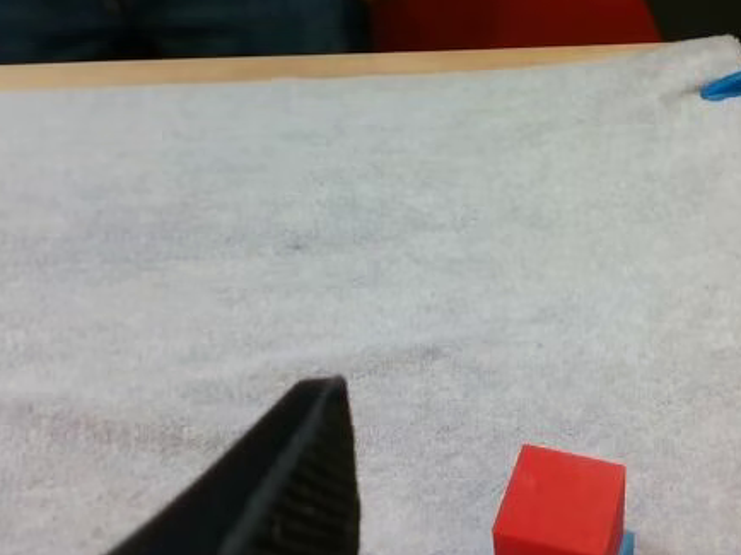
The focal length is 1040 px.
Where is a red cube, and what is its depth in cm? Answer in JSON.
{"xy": [560, 518], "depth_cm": 36.1}
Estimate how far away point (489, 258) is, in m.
0.593
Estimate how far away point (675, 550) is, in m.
0.440
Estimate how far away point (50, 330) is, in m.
0.562
